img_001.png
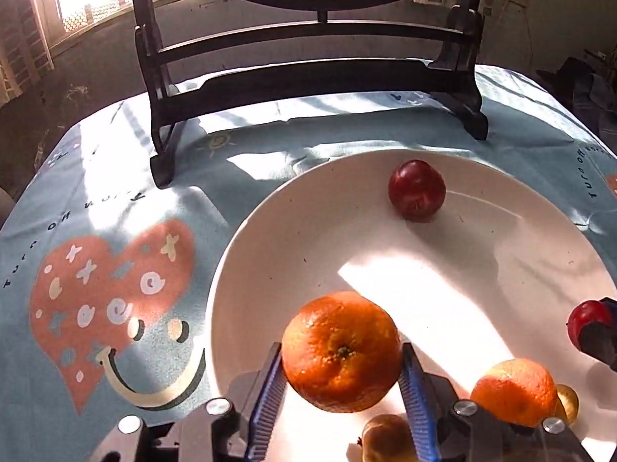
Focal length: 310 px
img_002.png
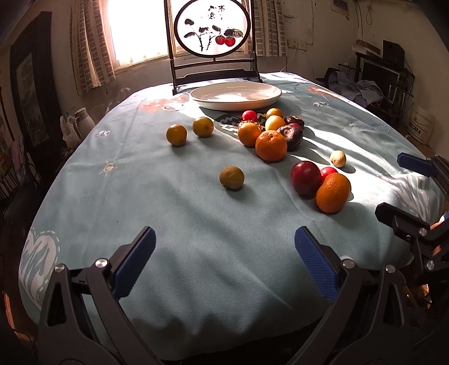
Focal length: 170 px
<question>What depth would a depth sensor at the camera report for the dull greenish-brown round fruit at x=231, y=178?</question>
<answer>Looking through the camera, the dull greenish-brown round fruit at x=231, y=178 is about 19.8 cm away.</answer>
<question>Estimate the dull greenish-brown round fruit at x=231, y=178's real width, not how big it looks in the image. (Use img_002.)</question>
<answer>The dull greenish-brown round fruit at x=231, y=178 has a width of 3.0 cm.</answer>
